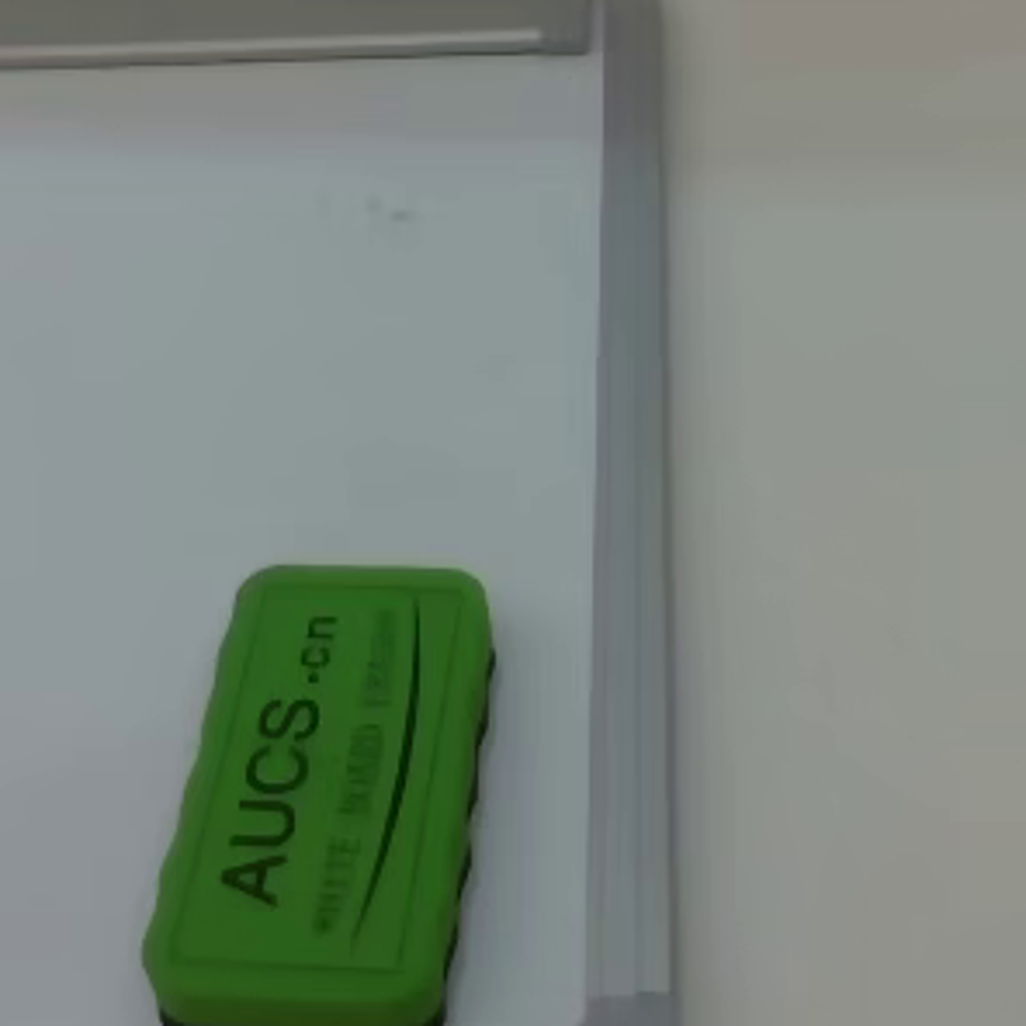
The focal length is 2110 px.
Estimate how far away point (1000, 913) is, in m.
0.429
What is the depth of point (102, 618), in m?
0.493
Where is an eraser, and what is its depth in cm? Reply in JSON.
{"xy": [327, 802], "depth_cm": 42.4}
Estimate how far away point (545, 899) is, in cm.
43.3
